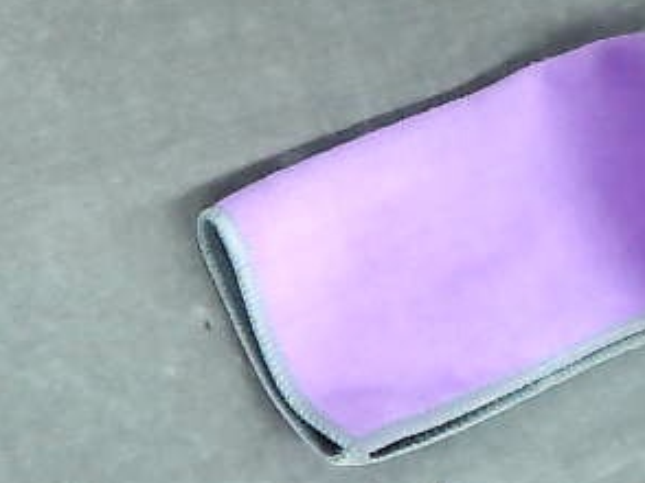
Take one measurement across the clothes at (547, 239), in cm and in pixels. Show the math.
Actual span ≈ 11.5 cm
Opposite edges: (483, 87), (598, 358)
Span in pixels = √((598 − 483)² + (358 − 87)²) = 294 px
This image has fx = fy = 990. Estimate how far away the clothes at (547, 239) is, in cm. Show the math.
Depth = focal length × actual span / span in pixels = 990 × 11.5 / 294 = 38.7 cm
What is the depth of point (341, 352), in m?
0.348
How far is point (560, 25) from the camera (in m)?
0.416
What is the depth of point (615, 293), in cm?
39.6
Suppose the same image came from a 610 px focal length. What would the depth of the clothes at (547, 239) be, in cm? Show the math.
Depth = focal length × actual span / span in pixels = 610 × 11.5 / 294 = 23.9 cm
